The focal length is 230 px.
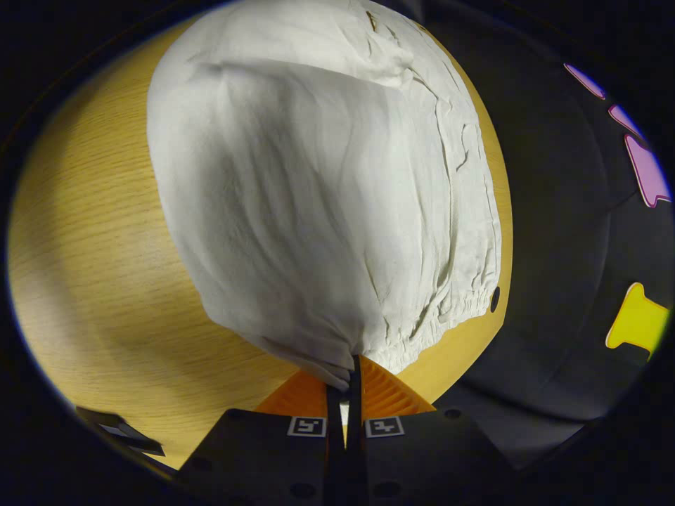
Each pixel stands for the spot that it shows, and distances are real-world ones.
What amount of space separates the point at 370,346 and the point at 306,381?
2.66 inches

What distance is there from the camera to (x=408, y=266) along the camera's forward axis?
0.165m

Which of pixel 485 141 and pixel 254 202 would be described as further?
pixel 485 141

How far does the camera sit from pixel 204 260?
0.096m

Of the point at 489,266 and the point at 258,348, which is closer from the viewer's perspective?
the point at 258,348

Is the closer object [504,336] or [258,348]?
[258,348]

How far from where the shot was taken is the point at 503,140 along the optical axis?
0.337 m

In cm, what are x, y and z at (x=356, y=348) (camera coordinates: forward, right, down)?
(14.2, 1.3, 7.5)

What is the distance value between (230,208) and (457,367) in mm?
403

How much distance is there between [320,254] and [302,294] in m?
0.027

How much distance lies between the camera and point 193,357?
97mm

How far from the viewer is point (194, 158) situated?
8.5 centimetres

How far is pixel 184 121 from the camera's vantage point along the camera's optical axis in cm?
7.6

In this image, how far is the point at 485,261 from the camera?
24.8 cm

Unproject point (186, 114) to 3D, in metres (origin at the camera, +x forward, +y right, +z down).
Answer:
(0.076, -0.078, -0.083)

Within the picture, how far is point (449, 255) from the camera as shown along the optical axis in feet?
0.659

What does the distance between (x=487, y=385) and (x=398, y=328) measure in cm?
52.4

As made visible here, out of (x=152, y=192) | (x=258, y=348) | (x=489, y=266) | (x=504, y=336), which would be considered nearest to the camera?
(x=152, y=192)

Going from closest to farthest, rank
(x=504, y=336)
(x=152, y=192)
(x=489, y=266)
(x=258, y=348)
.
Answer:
(x=152, y=192), (x=258, y=348), (x=489, y=266), (x=504, y=336)

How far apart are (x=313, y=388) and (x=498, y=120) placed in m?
0.612

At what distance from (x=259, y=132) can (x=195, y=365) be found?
0.154m

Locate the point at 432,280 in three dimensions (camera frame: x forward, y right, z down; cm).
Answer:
(18.6, 8.4, 2.8)

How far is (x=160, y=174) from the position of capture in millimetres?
78
